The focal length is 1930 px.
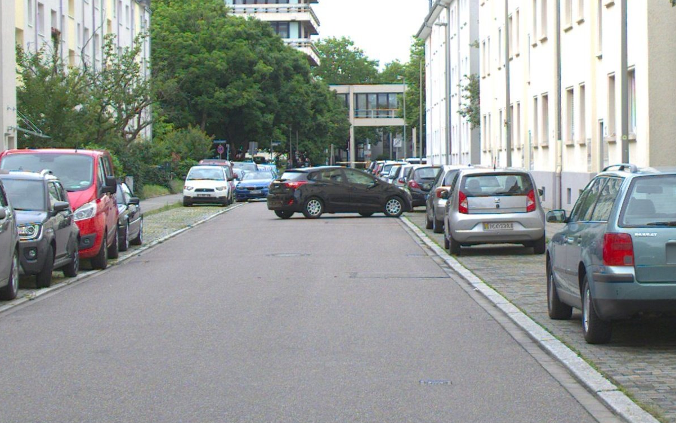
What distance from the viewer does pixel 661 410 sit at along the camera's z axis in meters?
11.8

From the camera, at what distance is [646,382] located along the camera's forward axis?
1336 centimetres

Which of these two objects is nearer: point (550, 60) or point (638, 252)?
point (638, 252)

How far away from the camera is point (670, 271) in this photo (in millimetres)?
15182

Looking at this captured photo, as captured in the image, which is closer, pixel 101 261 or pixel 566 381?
pixel 566 381

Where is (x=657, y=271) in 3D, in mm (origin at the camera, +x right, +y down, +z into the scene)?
(2523, 473, 15201)

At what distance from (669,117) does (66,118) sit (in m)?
31.2

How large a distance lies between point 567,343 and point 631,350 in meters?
0.81

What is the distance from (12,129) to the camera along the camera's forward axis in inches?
2082

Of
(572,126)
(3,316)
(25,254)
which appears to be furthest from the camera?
(572,126)

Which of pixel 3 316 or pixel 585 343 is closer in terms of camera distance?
pixel 585 343

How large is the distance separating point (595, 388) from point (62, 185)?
15.8 meters

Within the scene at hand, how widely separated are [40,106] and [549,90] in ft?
59.4

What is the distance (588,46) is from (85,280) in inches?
1012

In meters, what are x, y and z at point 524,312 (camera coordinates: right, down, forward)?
(1.91, 1.02, 19.68)

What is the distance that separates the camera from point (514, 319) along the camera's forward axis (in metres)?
19.0

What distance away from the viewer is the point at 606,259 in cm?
1550

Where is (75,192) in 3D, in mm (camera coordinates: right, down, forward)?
(-3753, -271, 27673)

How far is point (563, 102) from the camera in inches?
2217

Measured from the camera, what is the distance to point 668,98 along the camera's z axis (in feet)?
125

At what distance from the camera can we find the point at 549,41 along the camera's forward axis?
192 feet

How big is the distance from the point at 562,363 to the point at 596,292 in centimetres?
157

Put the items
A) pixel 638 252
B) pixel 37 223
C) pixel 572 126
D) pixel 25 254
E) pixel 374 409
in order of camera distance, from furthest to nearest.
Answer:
pixel 572 126, pixel 37 223, pixel 25 254, pixel 638 252, pixel 374 409
